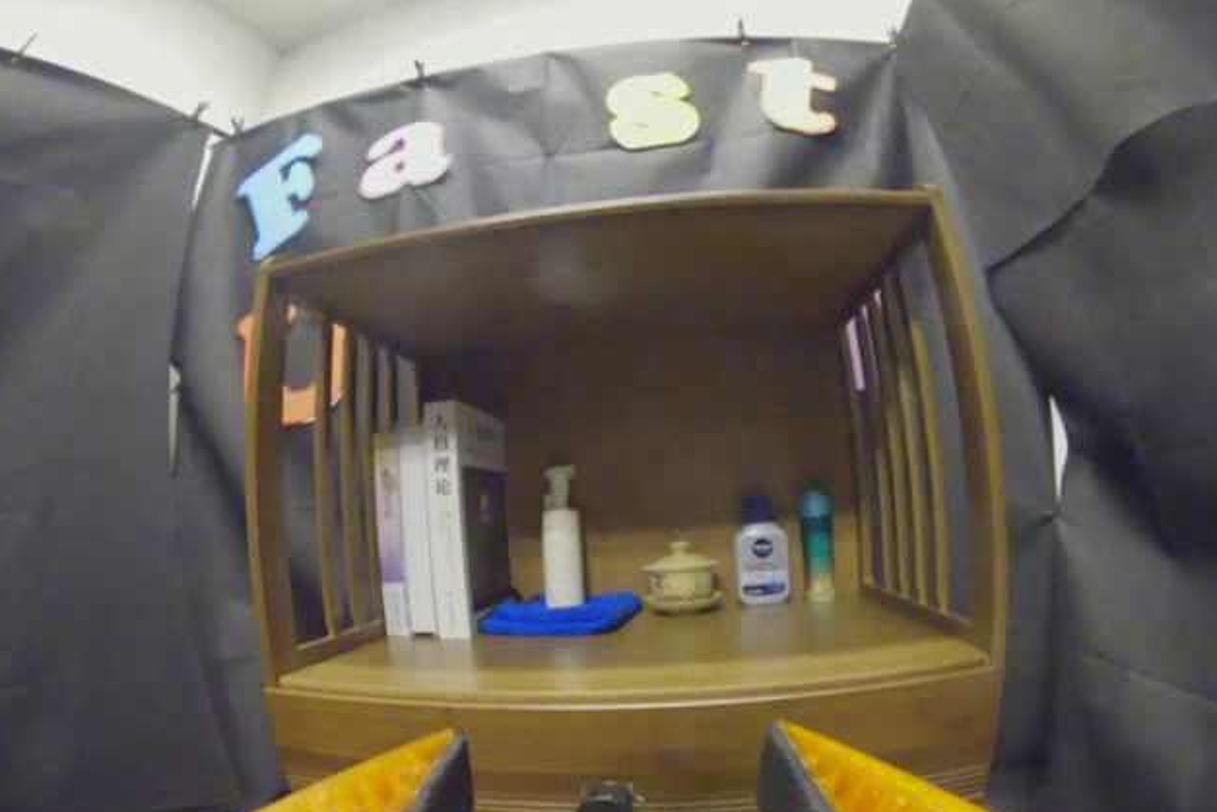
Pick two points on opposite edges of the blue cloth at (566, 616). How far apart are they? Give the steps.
Actual size: about 16.5 cm
Edges: (480, 624), (634, 610)
Size in pixels = sqrt((634 - 480)^2 + (624 - 610)^2) = 155 px
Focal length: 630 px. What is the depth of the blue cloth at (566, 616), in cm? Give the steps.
Distance = focal length * actual size / size in pixels = 630 * 16.5 / 155 = 67.1 cm
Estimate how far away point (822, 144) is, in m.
0.887
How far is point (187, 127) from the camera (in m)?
0.908
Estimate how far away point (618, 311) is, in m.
0.663
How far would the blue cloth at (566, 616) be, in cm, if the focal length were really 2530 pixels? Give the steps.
Distance = focal length * actual size / size in pixels = 2530 * 16.5 / 155 = 269.3 cm
